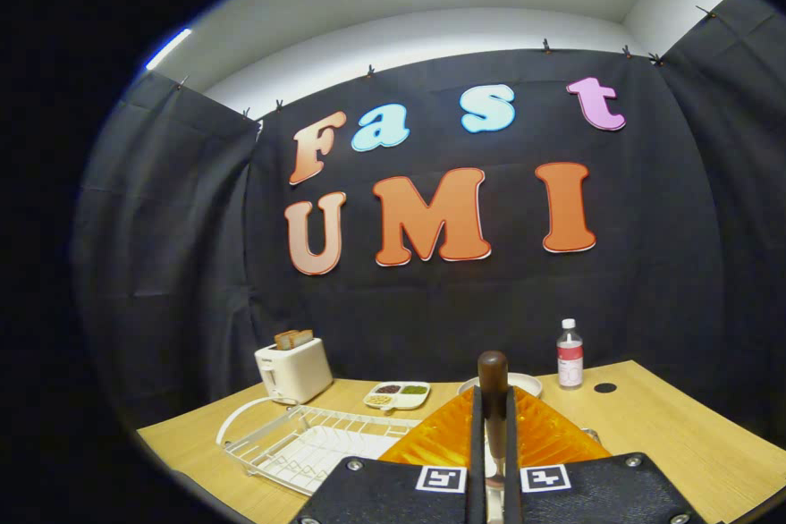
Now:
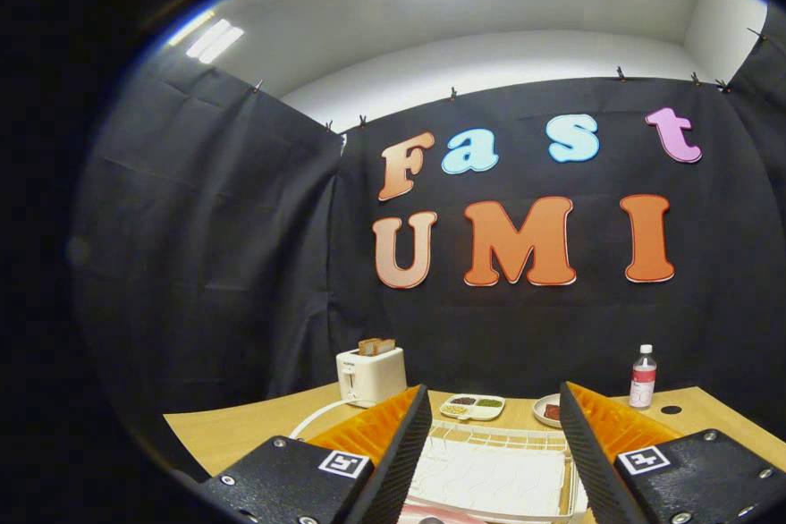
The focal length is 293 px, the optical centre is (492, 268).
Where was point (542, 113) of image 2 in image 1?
[457, 85]
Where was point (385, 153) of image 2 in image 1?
[297, 135]
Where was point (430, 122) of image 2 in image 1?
[344, 102]
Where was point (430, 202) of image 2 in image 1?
[340, 182]
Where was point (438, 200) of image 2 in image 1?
[348, 180]
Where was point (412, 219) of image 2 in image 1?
[322, 201]
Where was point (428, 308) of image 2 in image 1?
[345, 294]
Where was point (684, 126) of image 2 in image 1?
[608, 95]
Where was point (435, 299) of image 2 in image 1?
[350, 283]
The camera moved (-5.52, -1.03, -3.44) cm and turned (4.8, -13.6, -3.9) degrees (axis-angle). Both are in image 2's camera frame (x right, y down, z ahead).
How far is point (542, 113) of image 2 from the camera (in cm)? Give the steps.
In image 1: (457, 85)
Lens distortion: too large to triangulate
Depth ≈ 94.4 cm
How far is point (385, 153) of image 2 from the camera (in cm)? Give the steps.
In image 1: (297, 135)
Lens distortion: too large to triangulate
Depth ≈ 114.4 cm
